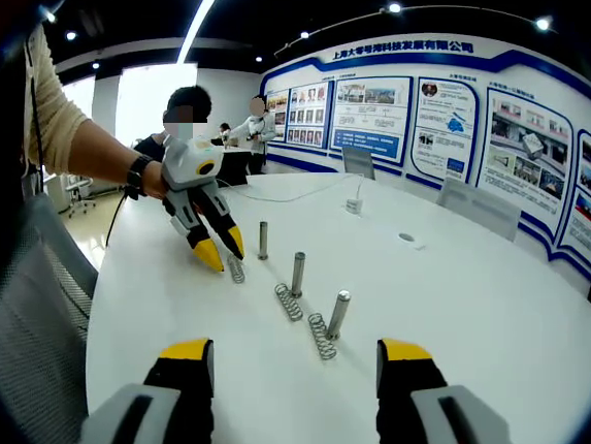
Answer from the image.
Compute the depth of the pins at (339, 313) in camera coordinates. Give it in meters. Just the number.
0.182
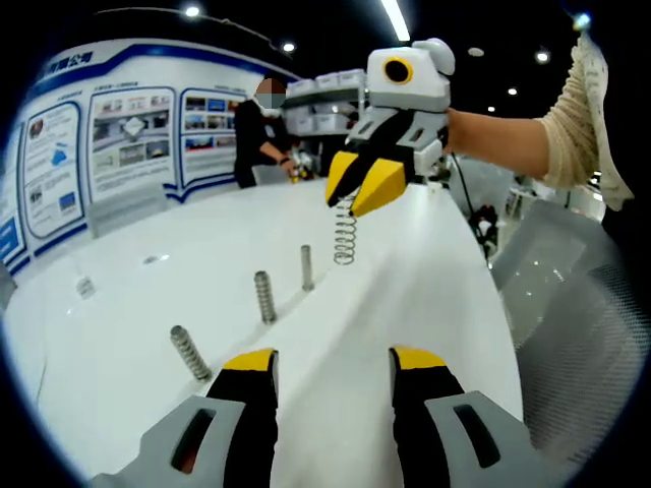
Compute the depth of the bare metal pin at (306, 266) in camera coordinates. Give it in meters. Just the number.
0.257
